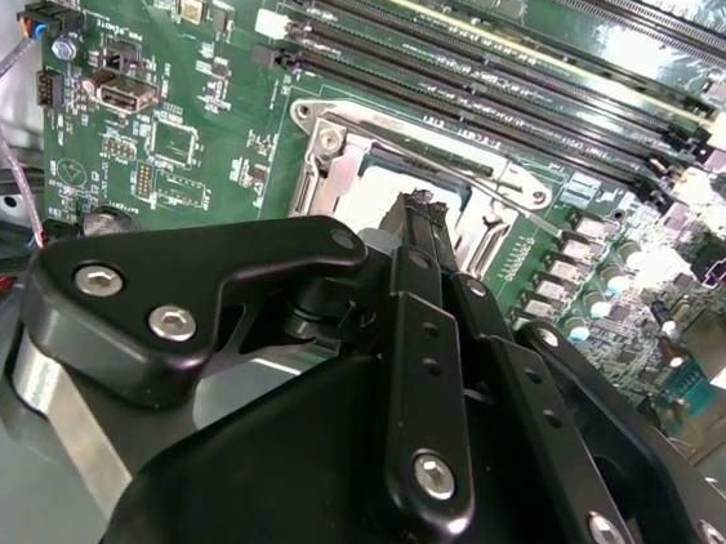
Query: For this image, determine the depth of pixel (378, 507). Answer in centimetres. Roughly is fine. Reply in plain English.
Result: 6 centimeters or so.
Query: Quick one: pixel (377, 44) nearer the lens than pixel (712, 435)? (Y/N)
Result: Y
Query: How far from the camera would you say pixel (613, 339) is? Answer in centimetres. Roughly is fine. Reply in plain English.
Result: Estimated at 23 centimeters.
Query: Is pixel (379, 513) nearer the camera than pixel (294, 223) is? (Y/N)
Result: Y
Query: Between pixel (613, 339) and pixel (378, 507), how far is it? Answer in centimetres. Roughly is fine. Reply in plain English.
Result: About 20 centimeters.
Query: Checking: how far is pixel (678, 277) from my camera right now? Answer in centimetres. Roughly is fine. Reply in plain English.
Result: Somewhere near 21 centimeters.
